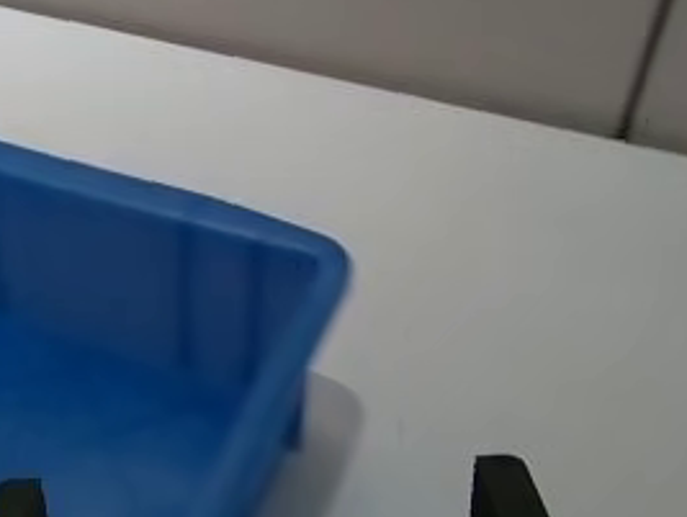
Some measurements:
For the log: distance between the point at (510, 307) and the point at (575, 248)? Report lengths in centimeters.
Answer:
4.7 centimeters.
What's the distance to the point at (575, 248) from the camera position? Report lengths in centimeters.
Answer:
41.8 centimeters.
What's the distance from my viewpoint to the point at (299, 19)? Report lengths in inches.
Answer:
19.3 inches.
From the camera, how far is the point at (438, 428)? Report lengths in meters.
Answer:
0.343 meters.
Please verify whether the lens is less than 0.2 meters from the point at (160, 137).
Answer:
No.
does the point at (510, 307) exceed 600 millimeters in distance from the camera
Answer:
No.
